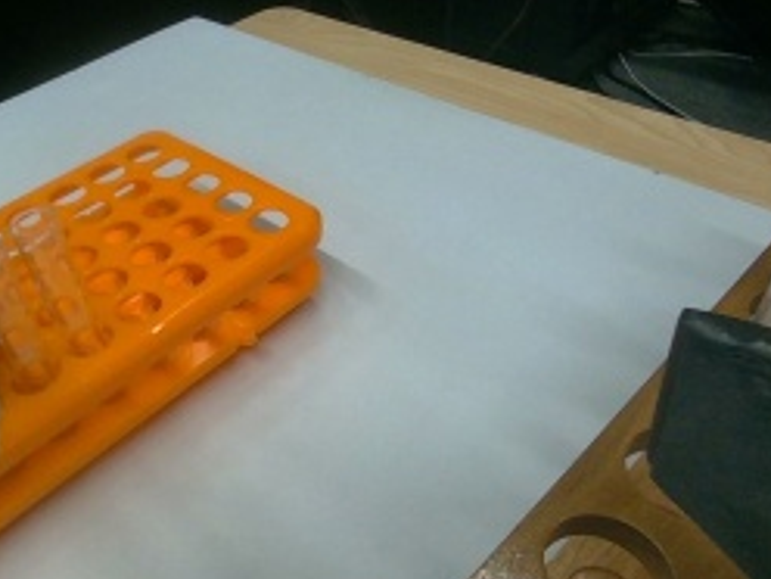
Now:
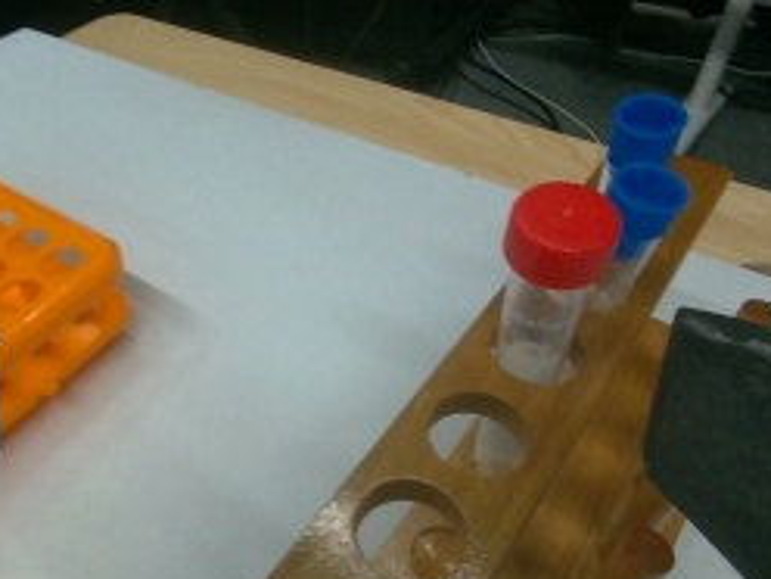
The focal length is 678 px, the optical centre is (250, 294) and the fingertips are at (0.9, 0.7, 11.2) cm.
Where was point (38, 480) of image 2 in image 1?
[233, 425]
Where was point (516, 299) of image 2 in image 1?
out of view
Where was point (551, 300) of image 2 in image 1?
out of view
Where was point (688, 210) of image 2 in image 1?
out of view
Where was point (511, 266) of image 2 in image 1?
out of view
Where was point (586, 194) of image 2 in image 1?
out of view
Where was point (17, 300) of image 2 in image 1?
[221, 256]
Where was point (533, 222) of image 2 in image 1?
out of view
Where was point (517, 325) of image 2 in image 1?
out of view
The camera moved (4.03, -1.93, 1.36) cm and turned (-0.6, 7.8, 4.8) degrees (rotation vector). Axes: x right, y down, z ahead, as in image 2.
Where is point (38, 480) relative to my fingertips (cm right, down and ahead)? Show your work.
Match in image 1: (233, 425)
Lens distortion: small
With the camera's turn undone = (233, 425) rotated by (0.6, -7.8, -4.8) degrees = (151, 424)
Disparity in x = 151 − 38 = 113 px
Pixels from centre = 151 − 250 = -99 px
Depth = (focal length × move right − pixels from centre × move ahead) ÷ disparity = (678 × 4.03 − (-99) × 1.36) ÷ 113 = (2732.34 − (-134.64)) ÷ 113 = 2866.98 ÷ 113 = 25.4 cm
Right of the camera = (x − centre x) × depth ÷ focal length = (38 − 250) × 25.4 ÷ 678 = -7.9 cm
Down from the camera = (y − centre y) × depth ÷ focal length = (480 − 294) × 25.4 ÷ 678 = 7.0 cm
From the fingertips = (right, down, depth) − fingertips = (-7.9, 7.0, 25.4) − (0.9, 0.7, 11.2) = (-8.8, 6.3, 14.2) cm
If I closed now, would that point be between the fingertips? no
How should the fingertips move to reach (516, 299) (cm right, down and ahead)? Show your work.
Match in image 1: out of view, so can't triangulate
Depth by eye ≈ 14.6 cm
Right of the camera = (x − centre x) × depth ÷ focal length = (516 − 250) × 14.6 ÷ 678 = 5.7 cm
Down from the camera = (y − centre y) × depth ÷ focal length = (299 − 294) × 14.6 ÷ 678 = 0.1 cm
From the fingertips = (right, down, depth) − fingertips = (5.7, 0.1, 14.6) − (0.9, 0.7, 11.2) = (4.8, -0.6, 3.4) cm
If I closed now, would that point be between the fingertips? no
